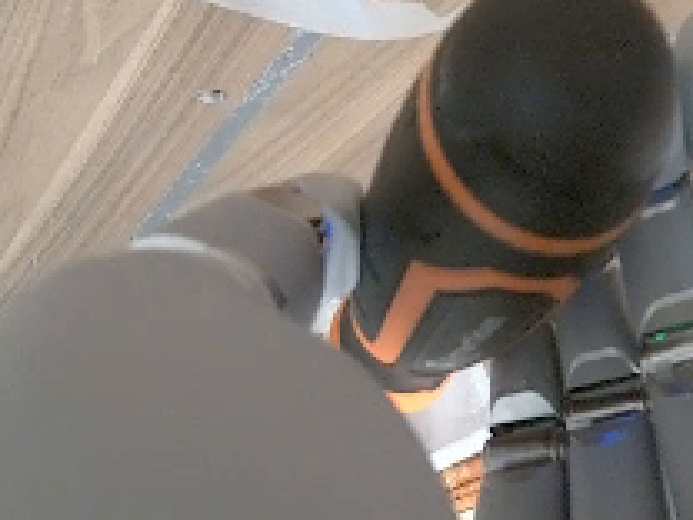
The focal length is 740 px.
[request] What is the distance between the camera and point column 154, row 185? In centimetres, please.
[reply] 53.6
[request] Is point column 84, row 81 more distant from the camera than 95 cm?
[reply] nope
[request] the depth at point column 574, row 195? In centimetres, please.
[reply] 9.1
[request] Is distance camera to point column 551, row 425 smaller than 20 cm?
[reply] yep
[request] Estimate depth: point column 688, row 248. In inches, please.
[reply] 4.5
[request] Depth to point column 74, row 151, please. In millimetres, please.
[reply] 470
